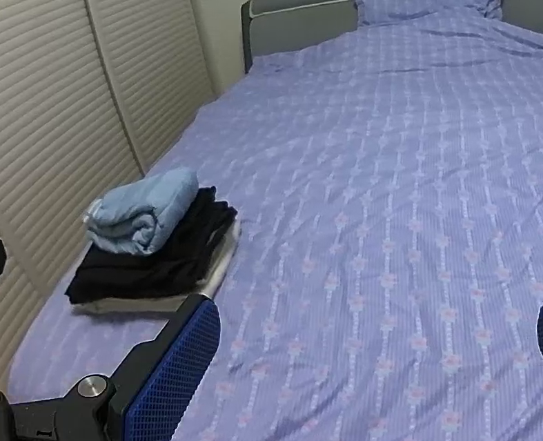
Query: How long would a straight line from the spot at x=330, y=107 to the spot at x=484, y=330 be?
1: 1.67m
2: 5.04m
3: 2.90m
4: 0.96m
Result: 4
Query: How long would a straight line from the spot at x=461, y=310 to the spot at x=55, y=46 be?
1: 1.78m
2: 2.60m
3: 3.81m
4: 5.59m
Result: 1
Query: How long would a straight line from the spot at x=43, y=317 to the spot at x=81, y=87 be?
1: 2.41m
2: 1.19m
Result: 2
Query: Determine whether the spot at x=330, y=107 is positioned farther from the camera than the spot at x=81, y=87.
1: Yes
2: No
Result: 2
Query: Please tell me the depth of the spot at x=461, y=310 as seen from the camera.
1: 0.60m
2: 0.35m
3: 1.03m
Result: 1
Query: Estimate how far from the lens the spot at x=55, y=46 is.
1: 1.54m
2: 1.07m
Result: 1
Query: Let me know whether the spot at x=521, y=78 is farther from the camera than 2m.
1: No
2: Yes
Result: 1
